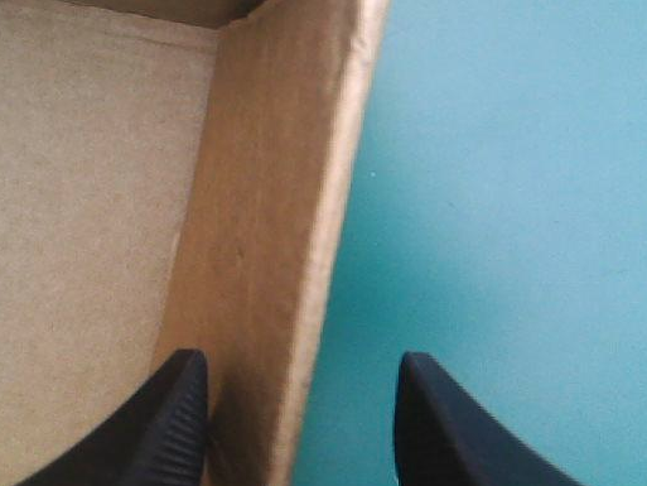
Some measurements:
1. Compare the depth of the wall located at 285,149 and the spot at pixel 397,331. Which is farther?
The spot at pixel 397,331 is the farther one.
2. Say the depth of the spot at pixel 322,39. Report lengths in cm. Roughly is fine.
Its depth is about 10 cm.
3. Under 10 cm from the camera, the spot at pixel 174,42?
No
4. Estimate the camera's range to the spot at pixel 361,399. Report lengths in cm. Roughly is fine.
It's about 20 cm away.
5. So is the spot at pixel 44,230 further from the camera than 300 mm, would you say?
No
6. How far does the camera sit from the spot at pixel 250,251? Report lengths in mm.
Maybe 123 mm.
